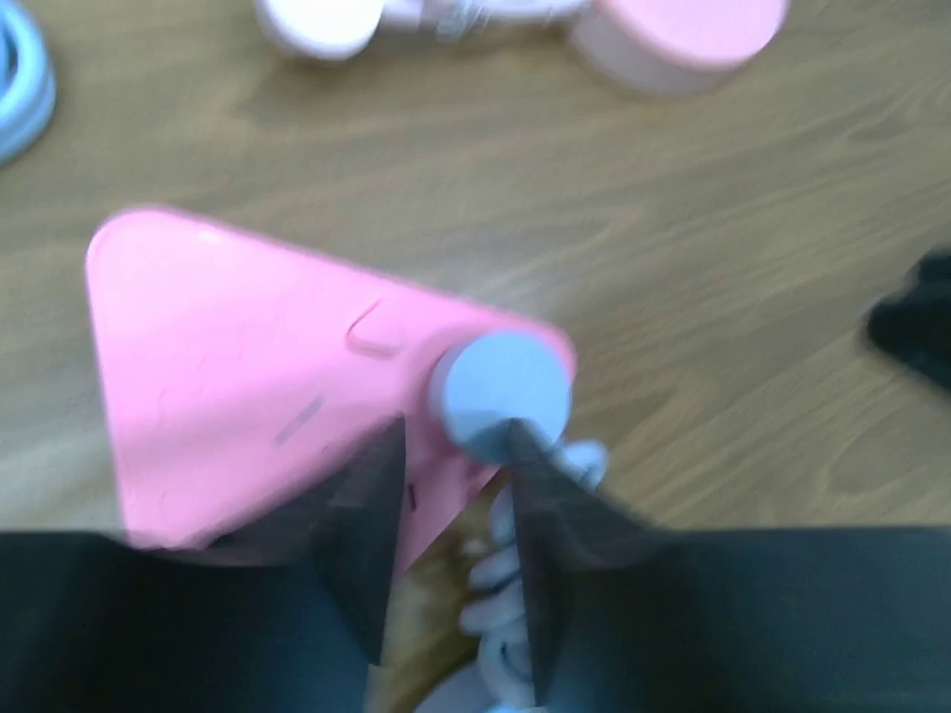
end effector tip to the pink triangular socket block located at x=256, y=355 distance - 2 in
